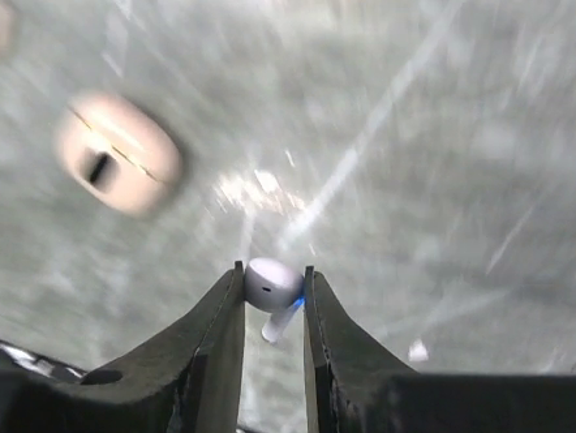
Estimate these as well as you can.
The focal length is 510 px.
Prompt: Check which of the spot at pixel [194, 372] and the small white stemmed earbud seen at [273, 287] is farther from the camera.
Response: The small white stemmed earbud seen at [273, 287].

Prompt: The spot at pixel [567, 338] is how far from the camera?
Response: 22.2 centimetres.

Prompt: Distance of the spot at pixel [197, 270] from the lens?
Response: 25.9 centimetres.

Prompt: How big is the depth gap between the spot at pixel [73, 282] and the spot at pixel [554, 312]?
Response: 5.8 centimetres.

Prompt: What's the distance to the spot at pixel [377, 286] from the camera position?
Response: 23.8 centimetres.

